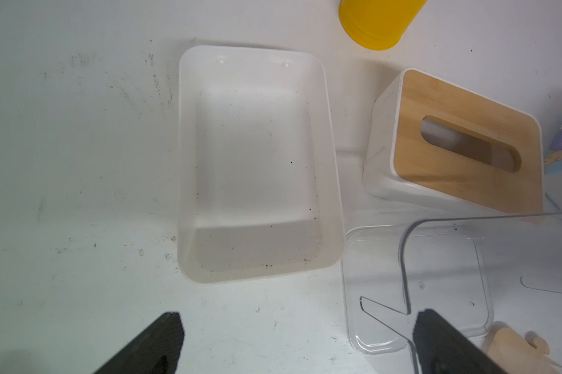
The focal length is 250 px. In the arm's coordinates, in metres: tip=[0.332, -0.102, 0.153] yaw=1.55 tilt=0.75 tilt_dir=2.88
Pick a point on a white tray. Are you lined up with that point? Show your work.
White tray: pixel (258, 157)
Where the gripper would land if it went straight down: (267, 281)
Gap right in the image ≈ -0.013 m
Gap up in the image ≈ 0.114 m
Image right, in the arm's axes = (cos(yaw), sin(yaw)) = (cos(1.55), sin(1.55)) = (0.021, 1.000)
Image up, in the arm's axes = (-sin(yaw), cos(yaw)) = (-1.000, 0.021)
Move = gap right × image right + gap up × image up = -0.013 × (0.021, 1.000) + 0.114 × (-1.000, 0.021) = (-0.114, -0.011) m
Goal = tip + move = (0.332, -0.102) + (-0.114, -0.011) = (0.218, -0.113) m
Distance to move = √((-0.114)² + (-0.011)²) = 0.115 m
Lined up (within 0.02 m)? 0.115 ≥ 0.02, so no
